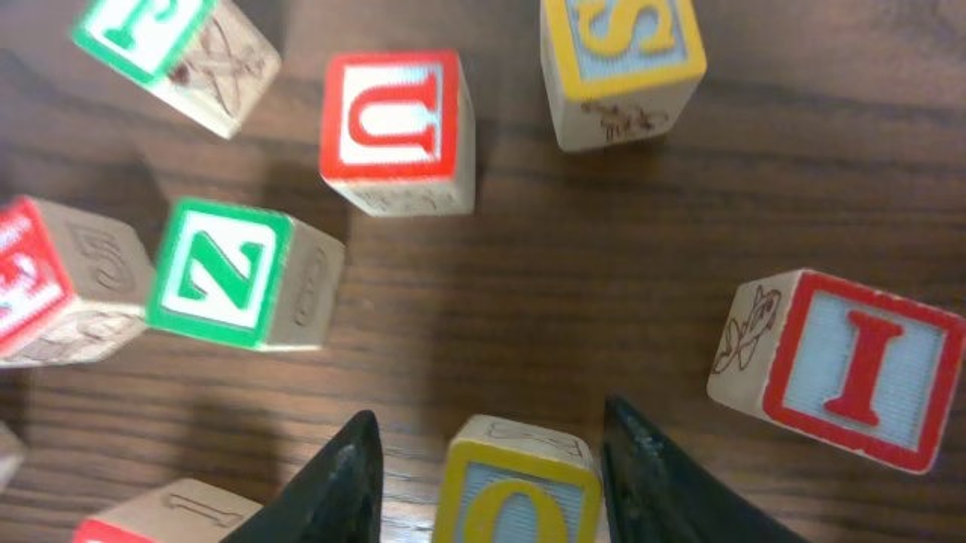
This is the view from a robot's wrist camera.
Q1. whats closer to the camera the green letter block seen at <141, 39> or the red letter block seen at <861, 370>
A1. The red letter block is closer to the camera.

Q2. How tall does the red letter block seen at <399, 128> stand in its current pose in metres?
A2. It's 0.031 metres tall.

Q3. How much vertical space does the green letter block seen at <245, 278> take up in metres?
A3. It's 0.030 metres tall.

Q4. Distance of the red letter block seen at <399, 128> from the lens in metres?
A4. It's about 0.106 metres away.

